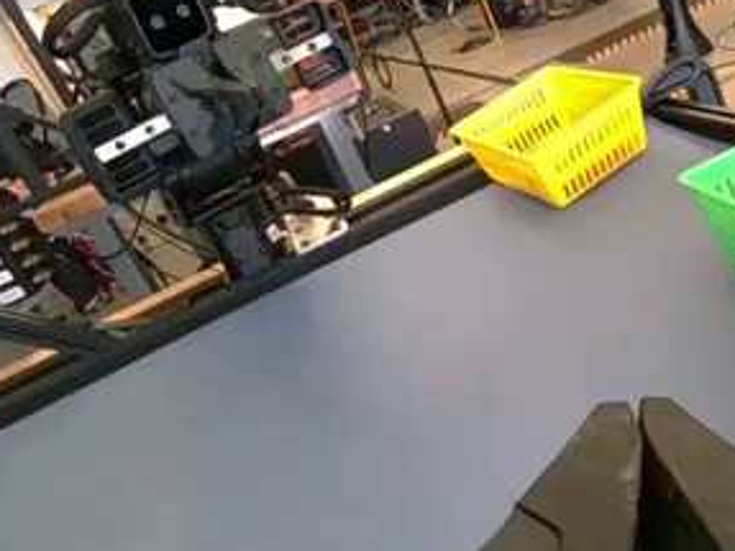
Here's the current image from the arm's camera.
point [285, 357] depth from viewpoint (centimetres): 61.5
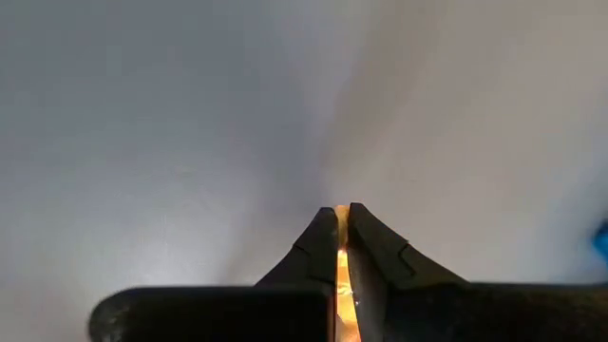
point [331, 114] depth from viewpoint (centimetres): 11.9
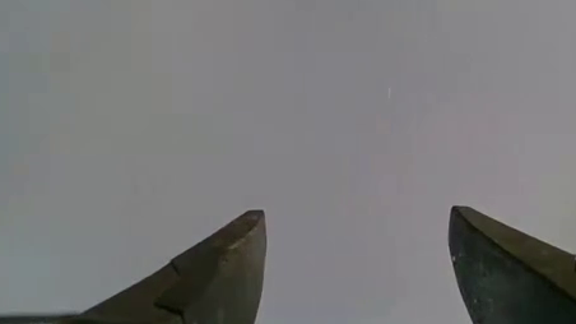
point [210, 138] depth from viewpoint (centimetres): 26.4
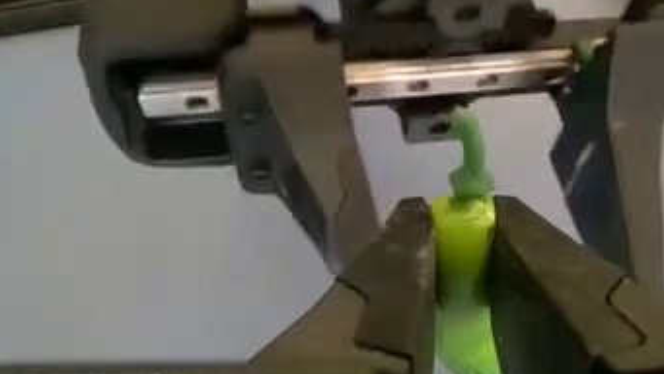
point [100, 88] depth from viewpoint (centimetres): 15.2
